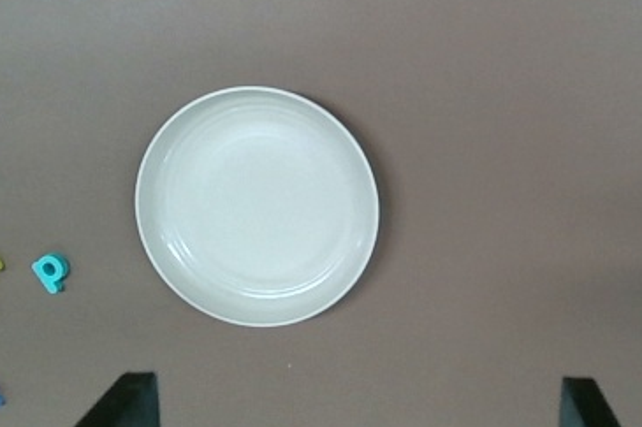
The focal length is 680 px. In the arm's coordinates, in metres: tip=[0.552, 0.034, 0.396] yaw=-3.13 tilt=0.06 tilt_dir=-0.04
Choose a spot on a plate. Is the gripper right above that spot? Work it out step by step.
Plate: pixel (255, 185)
Where the gripper would land: (420, 162)
Offset right in the picture ≈ -0.136 m
Offset up in the picture ≈ -0.017 m
Picture right, in the arm's axes = (cos(yaw), sin(yaw)) = (cos(-3.13), sin(-3.13)) = (-1.000, -0.012)
Picture up, in the arm's axes = (-sin(yaw), cos(yaw)) = (0.012, -1.000)
Move = offset right × picture right + offset up × picture up = -0.136 × (-1.000, -0.012) + (-0.017) × (0.012, -1.000) = (0.136, 0.019) m
Target = tip + move = (0.552, 0.034) + (0.136, 0.019) = (0.688, 0.053) m
Length of the move = √(0.136² + 0.019²) = 0.137 m
Lined up (within 0.02 m)? 0.137 ≥ 0.02, so no
